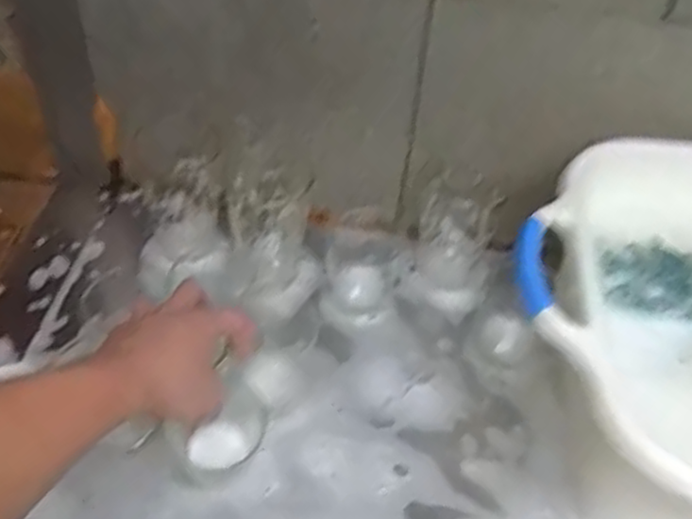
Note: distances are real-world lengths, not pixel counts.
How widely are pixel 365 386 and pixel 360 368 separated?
21 mm

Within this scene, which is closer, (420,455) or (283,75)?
(420,455)

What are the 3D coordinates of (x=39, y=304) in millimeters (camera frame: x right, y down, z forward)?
(-320, 47, 776)

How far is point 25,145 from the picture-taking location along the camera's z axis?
4.084 ft

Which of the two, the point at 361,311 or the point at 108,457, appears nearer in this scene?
the point at 108,457

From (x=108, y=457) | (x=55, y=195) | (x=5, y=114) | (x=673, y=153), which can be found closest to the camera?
(x=108, y=457)

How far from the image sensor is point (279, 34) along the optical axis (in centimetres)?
74.9

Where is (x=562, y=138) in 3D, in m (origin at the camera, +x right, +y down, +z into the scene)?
(0.215, -0.121, 0.750)

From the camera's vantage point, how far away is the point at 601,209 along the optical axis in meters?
0.69

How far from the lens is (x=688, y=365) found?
1.994 feet

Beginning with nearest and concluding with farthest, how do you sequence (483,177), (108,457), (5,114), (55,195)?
(108,457), (483,177), (55,195), (5,114)

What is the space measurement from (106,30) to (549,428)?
2.000ft

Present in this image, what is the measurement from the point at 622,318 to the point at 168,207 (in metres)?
0.48

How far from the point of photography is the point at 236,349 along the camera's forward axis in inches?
24.45

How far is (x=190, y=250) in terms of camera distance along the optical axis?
815 millimetres

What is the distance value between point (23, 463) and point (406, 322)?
0.45 metres

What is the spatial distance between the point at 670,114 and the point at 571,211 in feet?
0.56

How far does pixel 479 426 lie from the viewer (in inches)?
27.78

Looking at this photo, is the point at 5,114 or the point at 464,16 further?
the point at 5,114

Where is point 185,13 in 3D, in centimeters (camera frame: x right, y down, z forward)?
(-16.9, -25.8, 78.4)

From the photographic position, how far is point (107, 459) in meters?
0.64

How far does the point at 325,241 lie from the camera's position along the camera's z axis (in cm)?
80.4

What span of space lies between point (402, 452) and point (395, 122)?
1.097 feet
